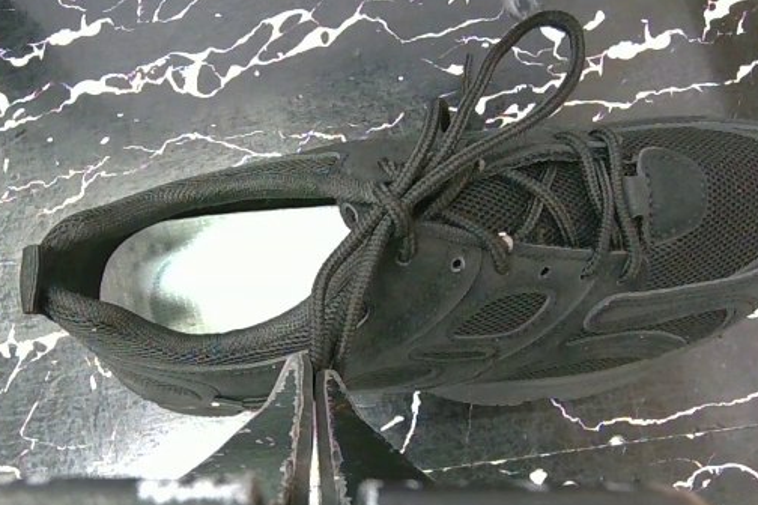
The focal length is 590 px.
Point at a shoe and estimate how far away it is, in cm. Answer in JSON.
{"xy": [518, 262], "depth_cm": 17.0}
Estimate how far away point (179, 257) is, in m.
0.23
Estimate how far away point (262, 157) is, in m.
0.28
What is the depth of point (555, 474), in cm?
24.7
